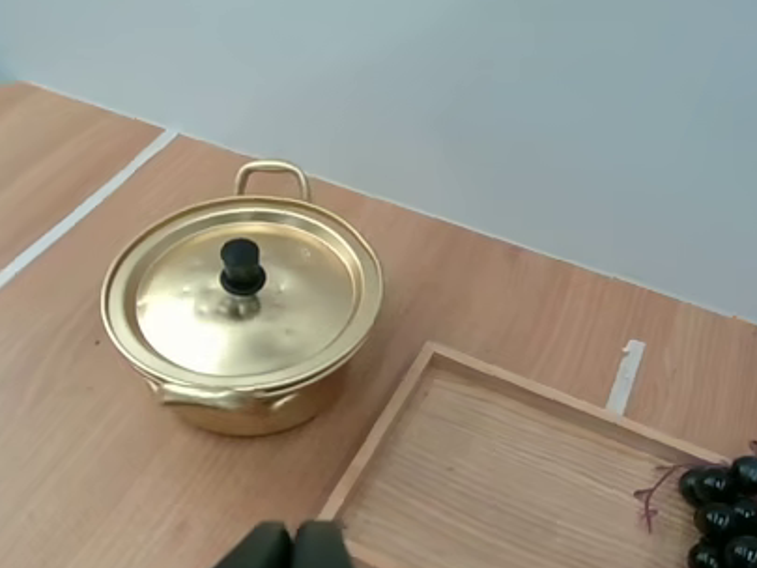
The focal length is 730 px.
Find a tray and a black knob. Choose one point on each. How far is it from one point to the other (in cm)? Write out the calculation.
Tray: at (483, 503), depth ≈ 42.9 cm
Black knob: at (243, 275), depth ≈ 43.0 cm
Offset across the image ≈ 19.5 cm
Depth offset = 43.0 − 42.9 = 0.1 cm
Straight-line distance = √(offset across the image² + depth offset²) = √(19.5² + 0.1²) = 19.5 cm
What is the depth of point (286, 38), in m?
0.551
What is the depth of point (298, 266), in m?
0.462
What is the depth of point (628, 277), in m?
0.568
